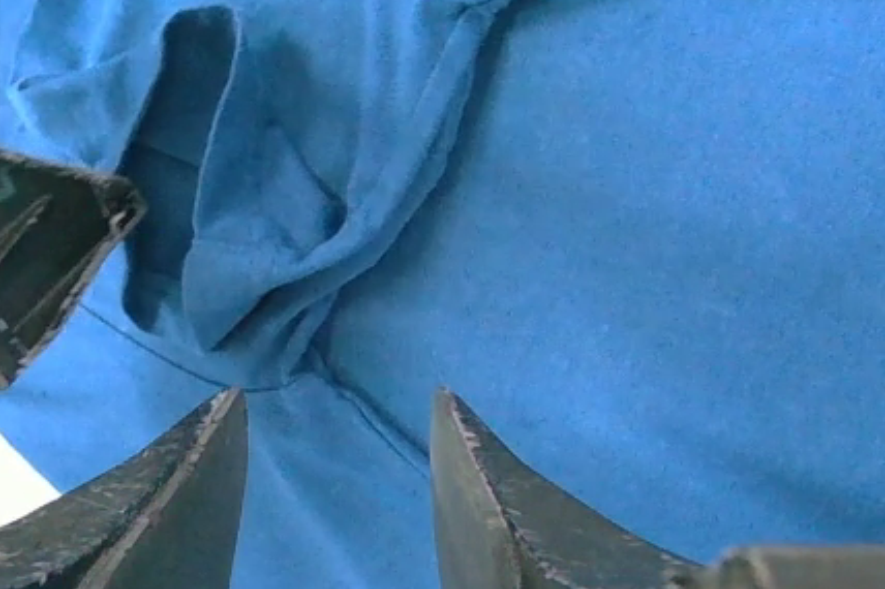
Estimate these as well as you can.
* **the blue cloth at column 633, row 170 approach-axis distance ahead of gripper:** 0.08 m.
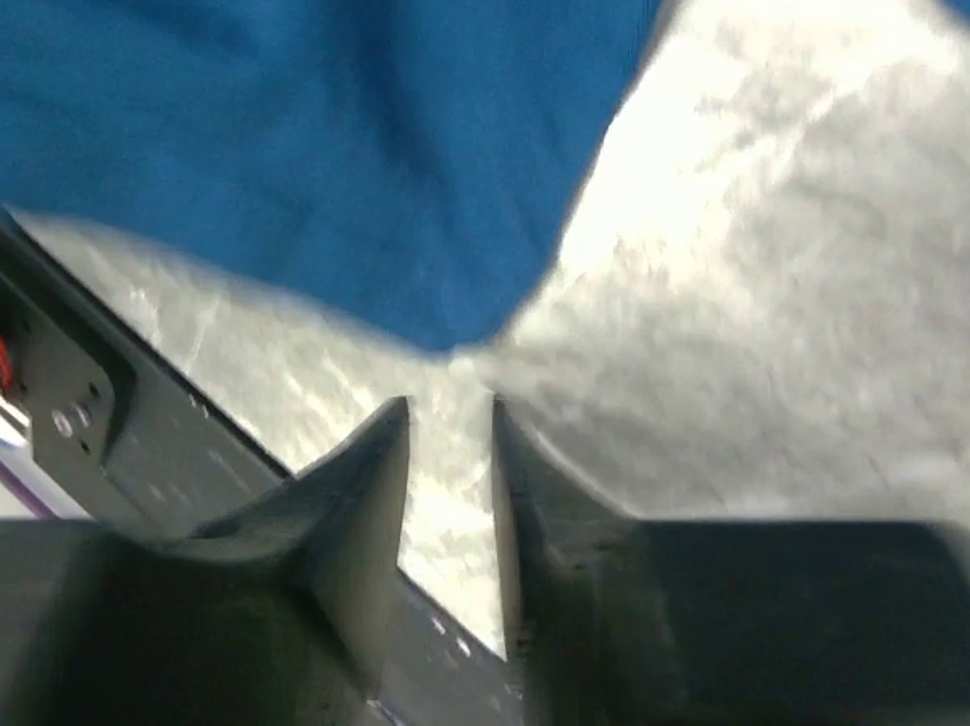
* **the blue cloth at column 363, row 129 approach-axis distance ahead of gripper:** 0.04 m.
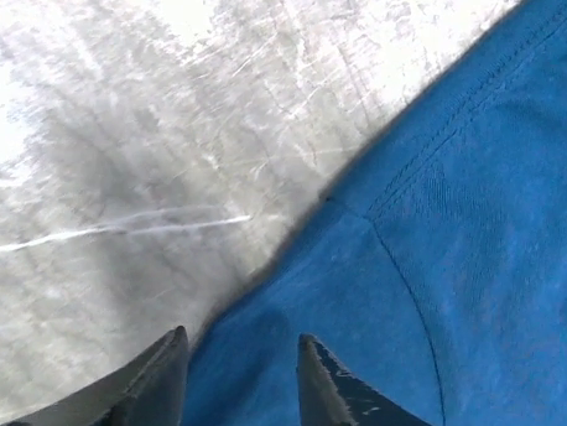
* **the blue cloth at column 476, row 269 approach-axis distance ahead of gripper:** 0.04 m.
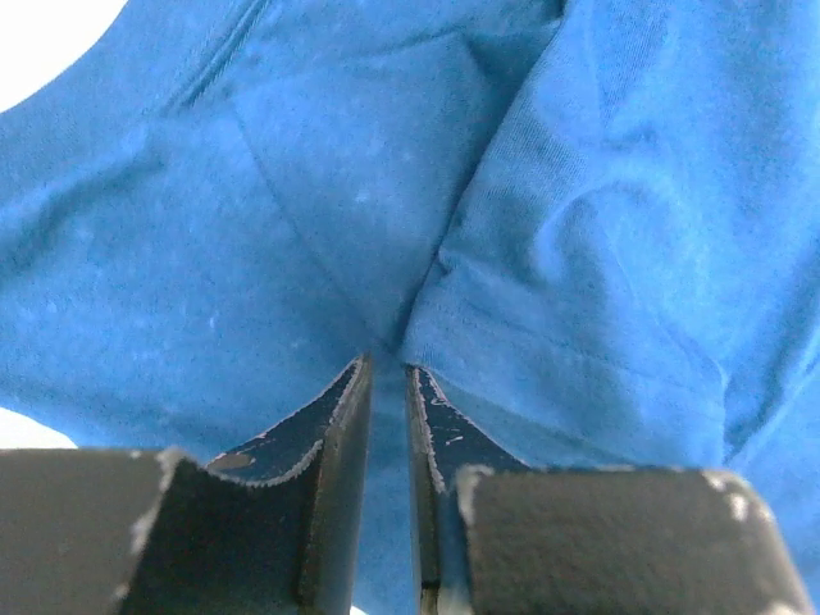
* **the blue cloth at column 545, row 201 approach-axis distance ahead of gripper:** 0.03 m.
